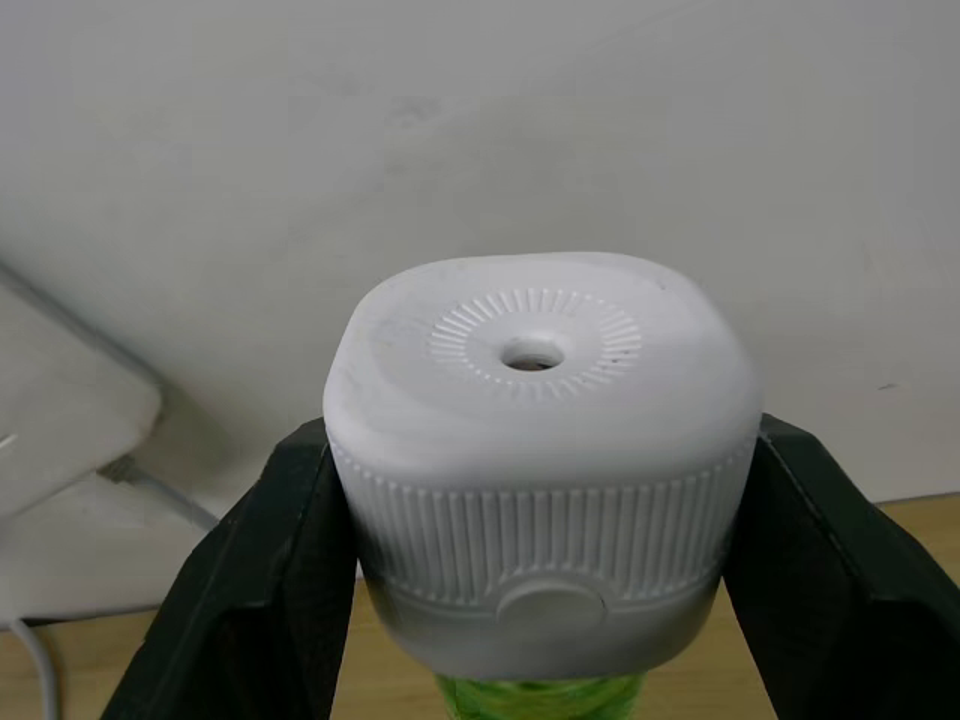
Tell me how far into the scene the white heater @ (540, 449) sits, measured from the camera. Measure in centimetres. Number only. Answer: 6.2
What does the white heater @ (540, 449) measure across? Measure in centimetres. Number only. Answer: 4.9
